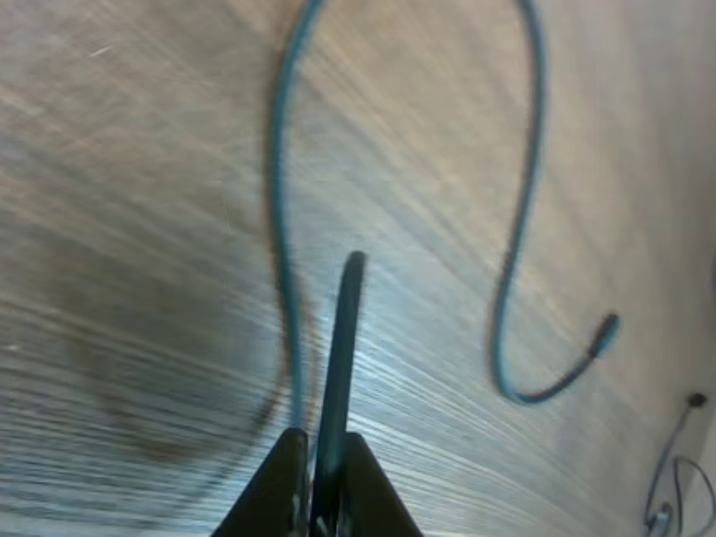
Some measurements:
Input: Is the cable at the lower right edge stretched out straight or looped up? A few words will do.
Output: Looped up
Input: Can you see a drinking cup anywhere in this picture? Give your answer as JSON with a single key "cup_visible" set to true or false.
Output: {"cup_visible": false}
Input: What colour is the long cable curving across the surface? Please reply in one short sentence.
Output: The long cable is a dark teal colour.
Input: Please compute the straight-line distance between the point at (60,96) and the small plug near (607,327).
Output: Somewhere around 35.3 cm.
